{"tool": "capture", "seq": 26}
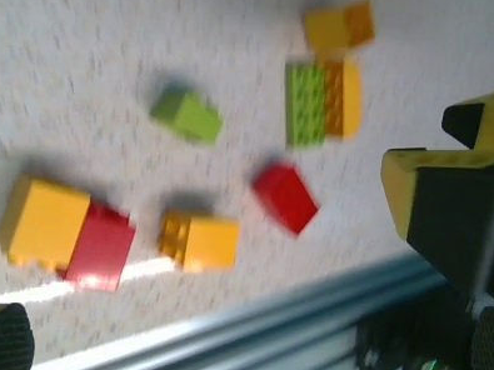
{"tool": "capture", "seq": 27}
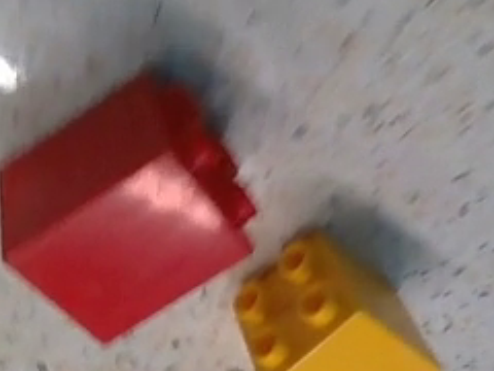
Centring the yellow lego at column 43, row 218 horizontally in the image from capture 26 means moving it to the right.
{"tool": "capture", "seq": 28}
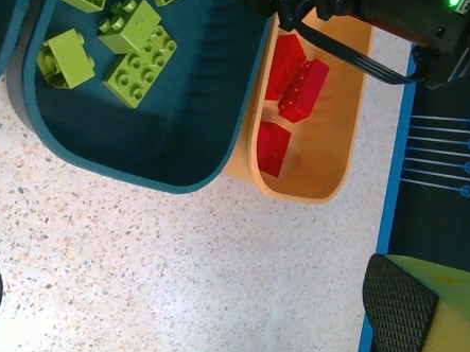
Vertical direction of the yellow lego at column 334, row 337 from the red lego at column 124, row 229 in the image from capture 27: down
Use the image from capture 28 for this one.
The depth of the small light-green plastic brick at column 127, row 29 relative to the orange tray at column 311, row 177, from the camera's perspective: closer.
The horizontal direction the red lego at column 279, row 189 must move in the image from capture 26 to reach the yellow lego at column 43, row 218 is left.
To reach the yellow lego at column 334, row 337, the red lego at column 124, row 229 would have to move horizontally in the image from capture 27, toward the right.
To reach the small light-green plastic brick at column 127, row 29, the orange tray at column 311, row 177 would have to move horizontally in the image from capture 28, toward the left.
